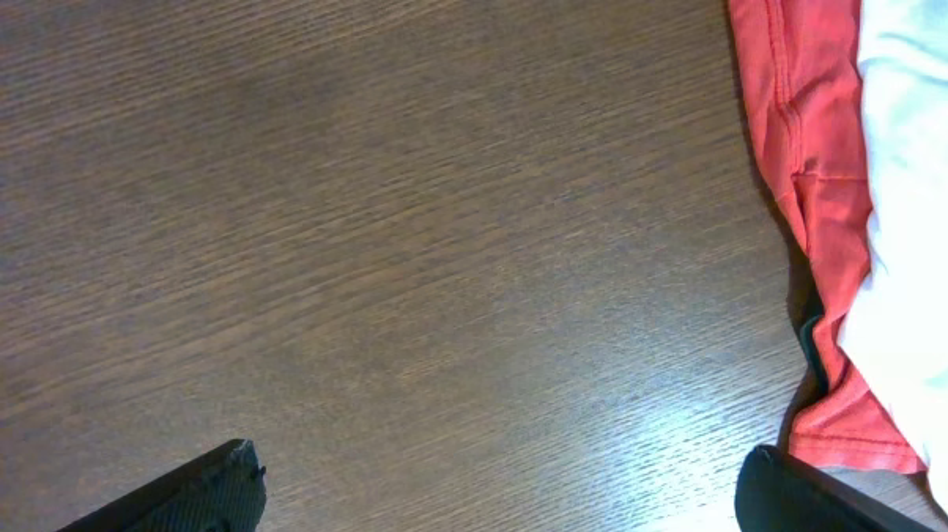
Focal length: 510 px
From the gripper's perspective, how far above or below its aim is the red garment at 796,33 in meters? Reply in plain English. It's 0.078 m up.
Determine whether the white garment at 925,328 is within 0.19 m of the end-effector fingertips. no
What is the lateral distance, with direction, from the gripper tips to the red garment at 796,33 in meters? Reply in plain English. Around 0.130 m to the right.
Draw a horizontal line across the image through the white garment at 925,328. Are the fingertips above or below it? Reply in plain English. The fingertips appear below the white garment at 925,328 in the image.
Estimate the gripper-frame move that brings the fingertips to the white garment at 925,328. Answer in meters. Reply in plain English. The gripper should go 0.194 m to the right, 0.044 m down and 0.131 m forward.
